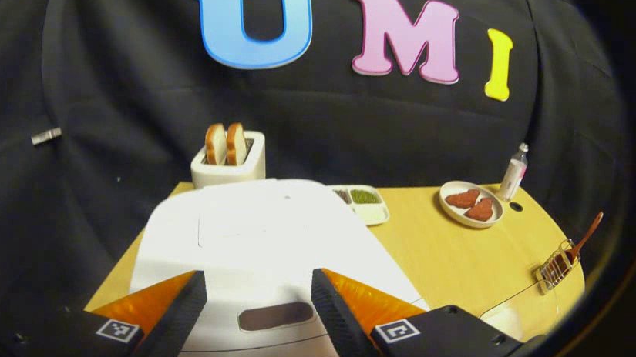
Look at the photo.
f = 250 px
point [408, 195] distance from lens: 65.8 cm.
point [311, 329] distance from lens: 16.0 cm.
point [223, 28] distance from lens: 45.7 cm.
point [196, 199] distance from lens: 31.3 cm.
